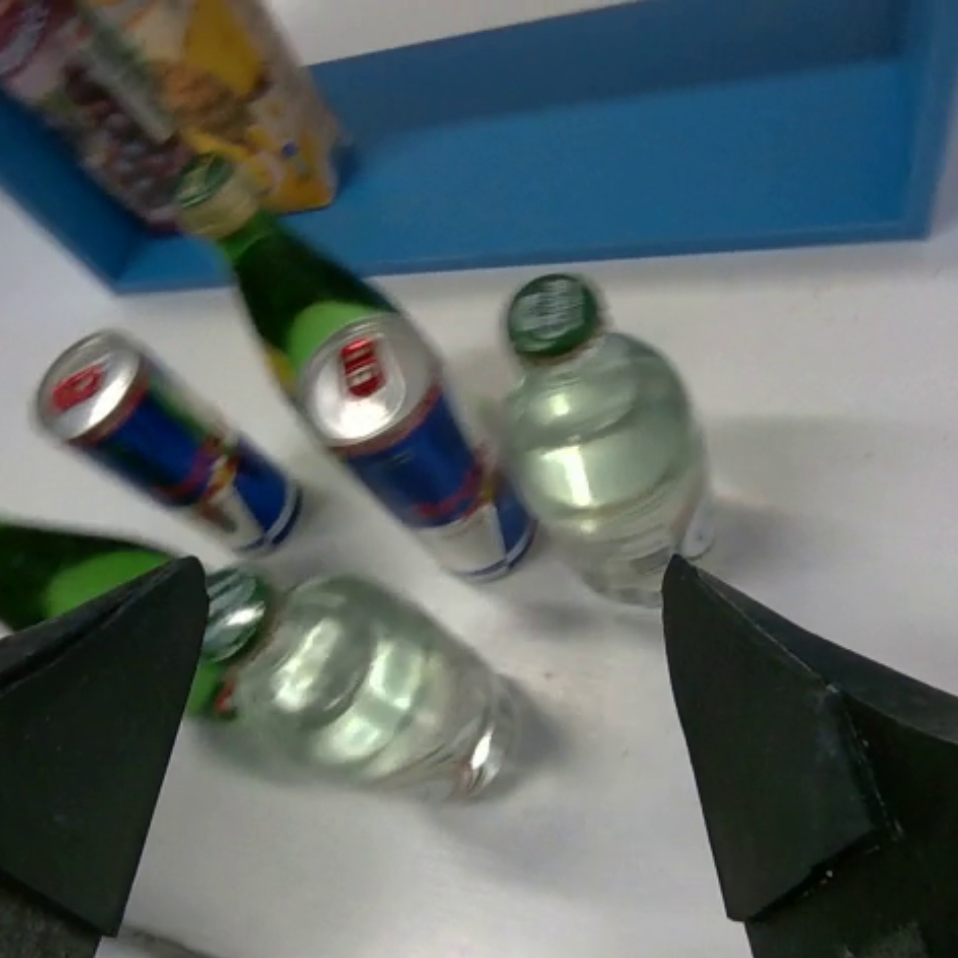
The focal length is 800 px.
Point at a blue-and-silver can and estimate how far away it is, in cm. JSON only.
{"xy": [106, 396], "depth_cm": 31.0}
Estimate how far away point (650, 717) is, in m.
0.316
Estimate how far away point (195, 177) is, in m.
0.261
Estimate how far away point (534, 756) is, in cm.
32.5
